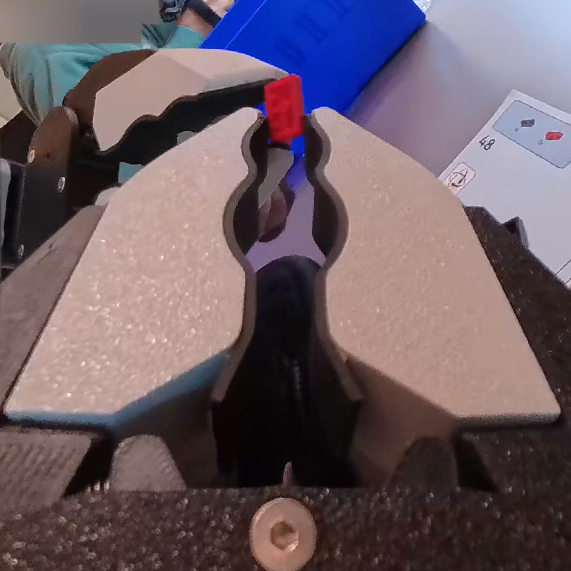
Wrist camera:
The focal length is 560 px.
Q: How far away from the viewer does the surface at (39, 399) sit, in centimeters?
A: approx. 7.1 cm
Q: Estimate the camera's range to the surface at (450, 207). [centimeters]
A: approx. 9.5 cm
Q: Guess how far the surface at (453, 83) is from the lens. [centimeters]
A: approx. 30.7 cm
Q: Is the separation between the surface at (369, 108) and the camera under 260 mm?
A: no
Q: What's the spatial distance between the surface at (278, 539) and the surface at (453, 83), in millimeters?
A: approx. 302 mm
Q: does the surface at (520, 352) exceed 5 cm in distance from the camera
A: yes
